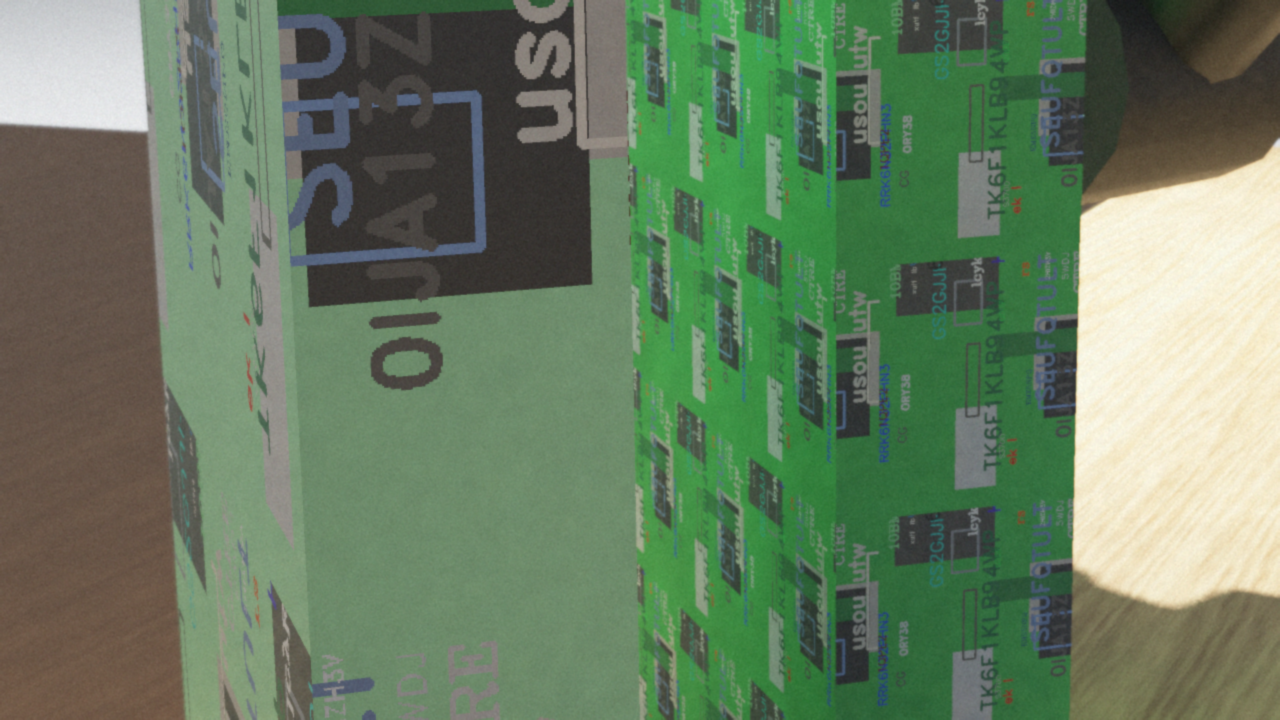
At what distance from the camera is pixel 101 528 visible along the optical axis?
306.0cm

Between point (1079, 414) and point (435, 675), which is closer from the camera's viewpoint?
point (435, 675)

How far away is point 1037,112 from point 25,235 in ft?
15.248

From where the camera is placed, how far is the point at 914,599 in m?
0.520

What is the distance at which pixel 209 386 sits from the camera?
0.483 m

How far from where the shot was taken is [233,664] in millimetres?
485

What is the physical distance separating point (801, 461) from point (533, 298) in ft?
0.503

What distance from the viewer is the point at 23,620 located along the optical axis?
273.7 cm

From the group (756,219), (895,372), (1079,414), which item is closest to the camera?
(895,372)

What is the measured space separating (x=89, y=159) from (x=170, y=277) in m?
5.511

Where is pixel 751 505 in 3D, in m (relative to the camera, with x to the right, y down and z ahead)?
(0.025, 0.032, 0.561)

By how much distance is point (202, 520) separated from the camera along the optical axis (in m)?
0.515

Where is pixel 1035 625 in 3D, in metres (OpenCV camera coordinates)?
(0.083, 0.056, 0.529)

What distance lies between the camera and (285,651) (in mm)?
414

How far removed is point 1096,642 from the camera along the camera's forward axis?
2.382 feet

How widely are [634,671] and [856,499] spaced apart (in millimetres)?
117

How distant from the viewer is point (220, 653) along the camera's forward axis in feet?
1.655

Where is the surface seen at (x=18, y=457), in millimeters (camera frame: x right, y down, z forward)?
(-834, 131, 3380)

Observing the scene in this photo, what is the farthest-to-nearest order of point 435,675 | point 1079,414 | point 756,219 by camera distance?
point 1079,414 > point 756,219 > point 435,675

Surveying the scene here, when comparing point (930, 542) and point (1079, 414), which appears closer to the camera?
point (930, 542)

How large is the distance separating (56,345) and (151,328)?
0.172 metres

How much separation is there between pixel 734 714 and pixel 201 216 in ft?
0.621
